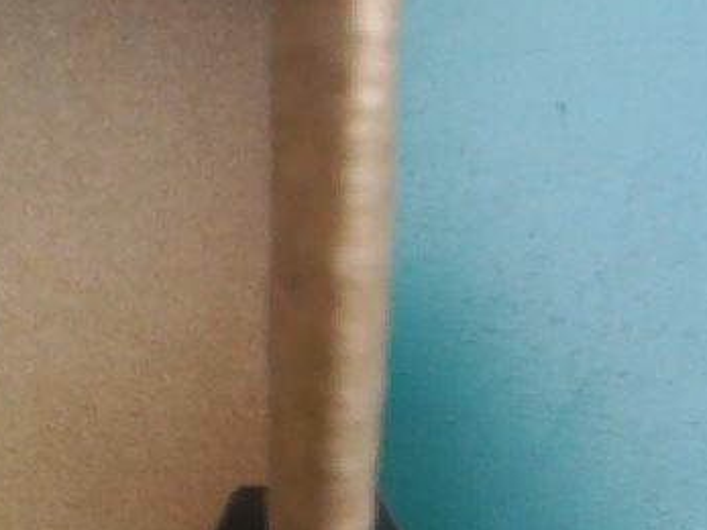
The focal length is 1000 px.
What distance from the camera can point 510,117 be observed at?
334mm

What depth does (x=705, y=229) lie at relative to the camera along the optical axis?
0.320m

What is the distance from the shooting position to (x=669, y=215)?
32.2 centimetres

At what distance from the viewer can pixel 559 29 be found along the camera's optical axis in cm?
33.6

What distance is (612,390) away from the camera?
1.041 ft

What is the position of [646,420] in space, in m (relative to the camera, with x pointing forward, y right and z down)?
(0.314, 0.090, 0.048)

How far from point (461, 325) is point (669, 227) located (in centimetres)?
7.1

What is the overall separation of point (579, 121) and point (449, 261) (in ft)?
0.200

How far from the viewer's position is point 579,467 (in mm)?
315

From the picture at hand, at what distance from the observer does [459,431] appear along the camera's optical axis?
1.055ft

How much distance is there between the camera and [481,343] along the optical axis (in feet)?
1.067

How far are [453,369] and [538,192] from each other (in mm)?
63

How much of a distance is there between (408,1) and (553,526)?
17.8cm

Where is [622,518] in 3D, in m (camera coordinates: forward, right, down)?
(0.311, 0.082, 0.077)

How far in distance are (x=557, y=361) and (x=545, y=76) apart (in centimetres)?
9.3

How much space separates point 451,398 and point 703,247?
90mm

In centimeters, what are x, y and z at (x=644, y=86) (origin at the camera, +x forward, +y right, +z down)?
(32.9, 9.2, -5.6)

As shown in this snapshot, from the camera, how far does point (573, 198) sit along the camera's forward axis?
0.327 metres
